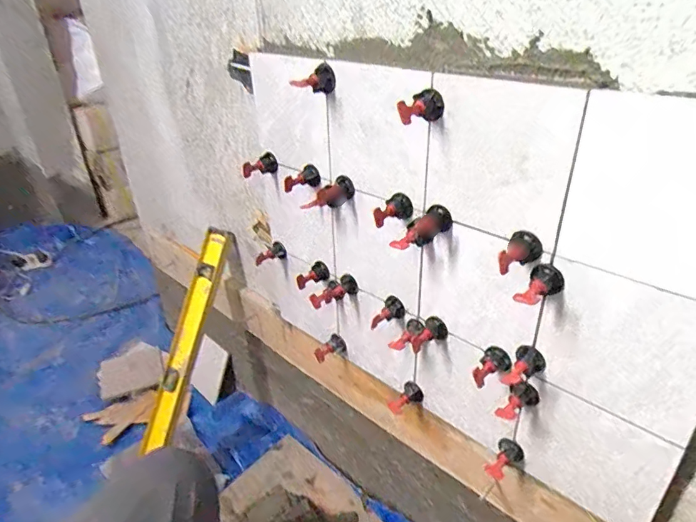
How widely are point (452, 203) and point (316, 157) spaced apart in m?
0.216

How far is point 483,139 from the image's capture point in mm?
452

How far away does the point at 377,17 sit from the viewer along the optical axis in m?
0.501

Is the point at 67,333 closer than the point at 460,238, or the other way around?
the point at 460,238

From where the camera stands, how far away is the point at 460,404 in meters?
0.628

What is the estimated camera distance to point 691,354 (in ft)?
1.289

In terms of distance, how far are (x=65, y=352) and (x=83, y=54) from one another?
2.980 ft

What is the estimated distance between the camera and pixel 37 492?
3.375 feet

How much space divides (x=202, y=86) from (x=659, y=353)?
0.756 m

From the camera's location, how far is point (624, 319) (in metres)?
0.424

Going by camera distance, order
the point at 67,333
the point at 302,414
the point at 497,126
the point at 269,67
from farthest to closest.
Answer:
1. the point at 67,333
2. the point at 302,414
3. the point at 269,67
4. the point at 497,126

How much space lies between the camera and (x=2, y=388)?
127.1 centimetres

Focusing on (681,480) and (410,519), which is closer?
(681,480)

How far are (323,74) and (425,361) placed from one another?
1.266ft

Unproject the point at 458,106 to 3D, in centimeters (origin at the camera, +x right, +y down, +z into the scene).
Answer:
(10.7, -15.0, 46.1)

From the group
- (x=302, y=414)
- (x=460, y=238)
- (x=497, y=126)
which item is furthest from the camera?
(x=302, y=414)

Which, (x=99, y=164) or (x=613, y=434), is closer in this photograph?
(x=613, y=434)

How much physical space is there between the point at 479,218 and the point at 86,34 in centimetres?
131.1

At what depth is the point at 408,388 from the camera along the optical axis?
2.245 feet

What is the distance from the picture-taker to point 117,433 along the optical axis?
3.707 ft

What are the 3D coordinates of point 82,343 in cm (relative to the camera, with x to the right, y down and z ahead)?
(-79.8, 24.8, 143.0)

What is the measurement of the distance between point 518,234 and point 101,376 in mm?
1185

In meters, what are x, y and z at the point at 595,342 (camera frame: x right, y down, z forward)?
(0.235, 0.078, 0.451)
